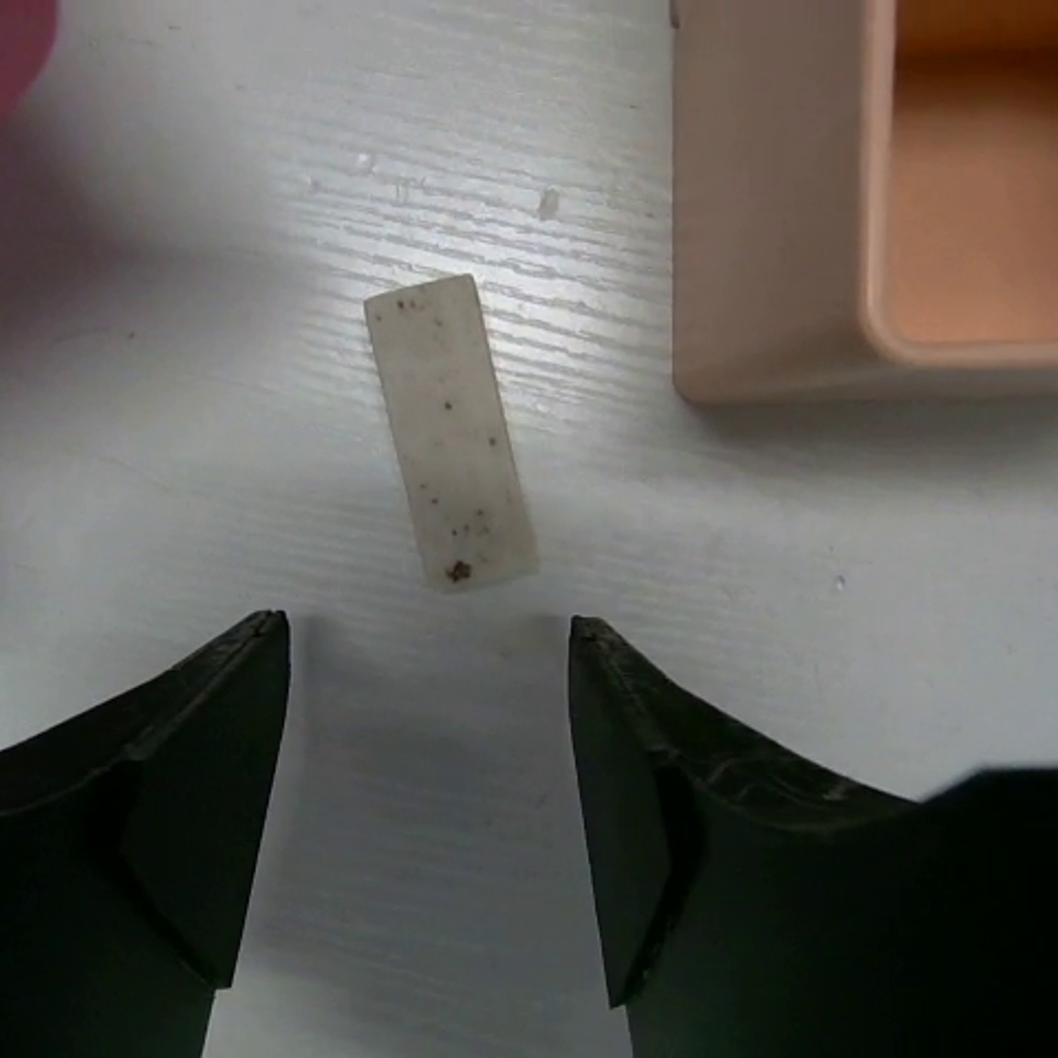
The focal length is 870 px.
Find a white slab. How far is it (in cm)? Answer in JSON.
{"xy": [474, 534], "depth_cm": 15.6}
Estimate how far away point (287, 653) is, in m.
0.149
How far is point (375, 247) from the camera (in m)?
0.162
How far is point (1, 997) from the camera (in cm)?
6.3
